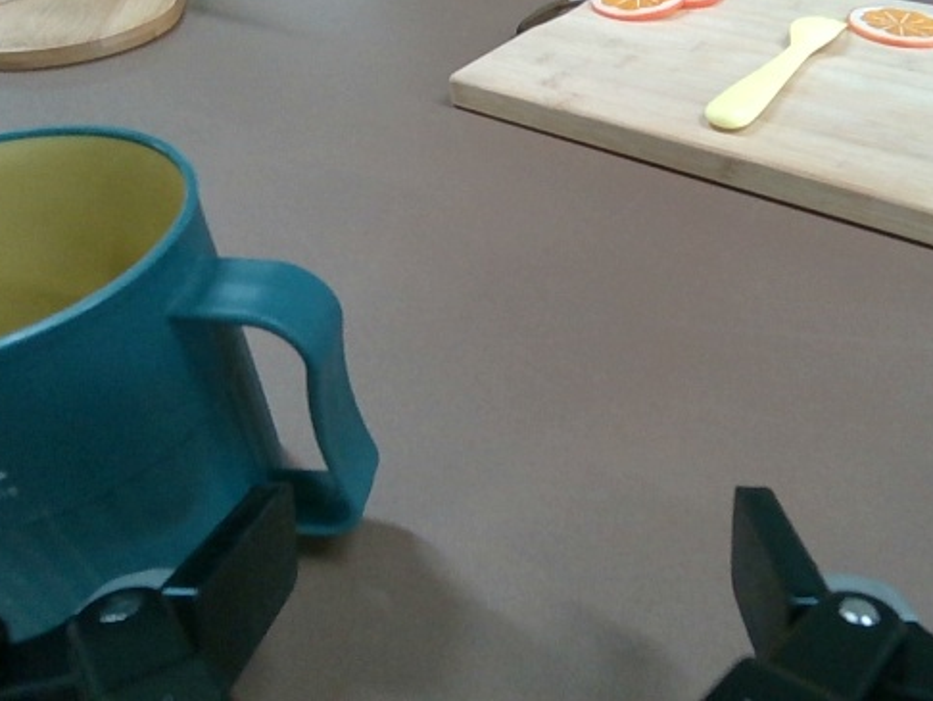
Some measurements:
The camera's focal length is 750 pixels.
Give the lateral move that would center the gripper on the cup.
Left 73 millimeters.

